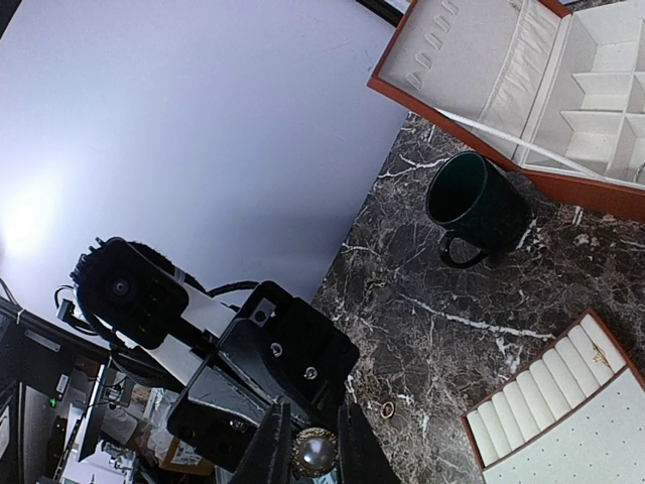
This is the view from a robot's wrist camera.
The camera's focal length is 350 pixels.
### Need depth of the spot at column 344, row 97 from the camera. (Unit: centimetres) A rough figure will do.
71 centimetres

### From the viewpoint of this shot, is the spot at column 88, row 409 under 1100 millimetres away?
Yes

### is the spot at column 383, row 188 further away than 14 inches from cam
Yes

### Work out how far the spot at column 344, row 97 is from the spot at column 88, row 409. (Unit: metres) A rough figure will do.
1.05 metres

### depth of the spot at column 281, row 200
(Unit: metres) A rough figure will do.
0.72 metres

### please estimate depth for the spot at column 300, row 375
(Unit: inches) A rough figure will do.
7 inches

